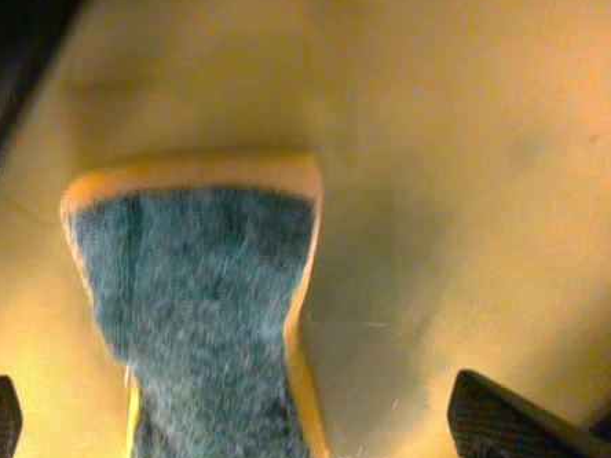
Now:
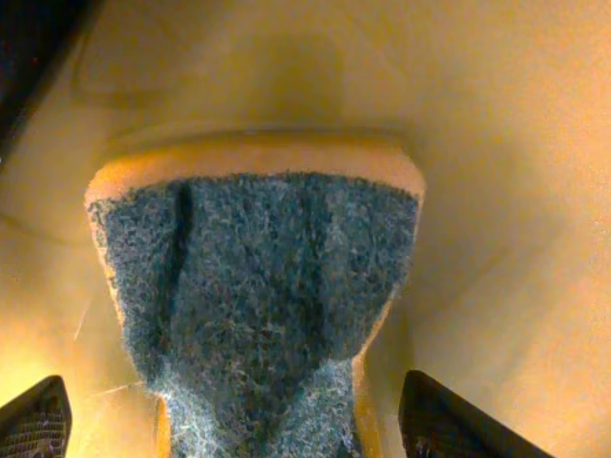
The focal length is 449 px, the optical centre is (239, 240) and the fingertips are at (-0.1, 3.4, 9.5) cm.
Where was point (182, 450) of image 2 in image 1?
[148, 409]
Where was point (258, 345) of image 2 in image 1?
[197, 318]
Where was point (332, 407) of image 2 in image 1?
[267, 369]
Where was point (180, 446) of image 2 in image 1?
[147, 406]
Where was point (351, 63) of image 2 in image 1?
[278, 93]
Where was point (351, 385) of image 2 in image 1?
[283, 350]
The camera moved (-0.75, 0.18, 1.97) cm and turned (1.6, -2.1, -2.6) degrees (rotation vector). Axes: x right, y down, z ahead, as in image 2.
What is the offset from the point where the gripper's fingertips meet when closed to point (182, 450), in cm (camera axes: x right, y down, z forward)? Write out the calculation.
Match in image 1: (148, 409)
Lens distortion: small
With the camera's turn undone = (148, 409) rotated by (-1.6, 2.1, 2.6) degrees = (156, 418)
Shift in y = 418 - 450 = -32 px
Pixels from centre = 418 - 240 = 178 px
Depth = (focal length * move down - pixels from centre * move ahead) / shift = (449 * 0.18 - 178 * 1.97) / (-32) = (80.82 - 350.66) / (-32) = -269.84 / (-32) = 8.4 cm
Right of the camera = (x - centre x) * depth / focal length = (182 - 239) * 8.4 / 449 = -1.1 cm
Down from the camera = (y - centre y) * depth / focal length = (450 - 240) * 8.4 / 449 = 3.9 cm
Offset = (right, down, depth) - fingertips = (-1.1, 3.9, 8.4) - (-0.1, 3.4, 9.5) = (-1.0, 0.5, -1.1) cm
Between the fingers? yes
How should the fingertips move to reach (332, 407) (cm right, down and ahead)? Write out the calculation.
Match in image 1: (267, 369)
Lens distortion: small
With the camera's turn undone = (267, 369) rotated by (-1.6, 2.1, 2.6) degrees = (278, 385)
Shift in x = 278 - 332 = -54 px
Pixels from centre = 278 - 239 = 39 px
Depth = (focal length * move right - pixels from centre * move ahead) / shift = (449 * (-0.75) - 39 * 1.97) / (-54) = (-336.75 - 76.83) / (-54) = -413.58 / (-54) = 7.7 cm
Right of the camera = (x - centre x) * depth / focal length = (332 - 239) * 7.7 / 449 = 1.6 cm
Down from the camera = (y - centre y) * depth / focal length = (407 - 240) * 7.7 / 449 = 2.9 cm
Offset = (right, down, depth) - fingertips = (1.6, 2.9, 7.7) - (-0.1, 3.4, 9.5) = (1.7, -0.5, -1.8) cm
Between the fingers? maybe
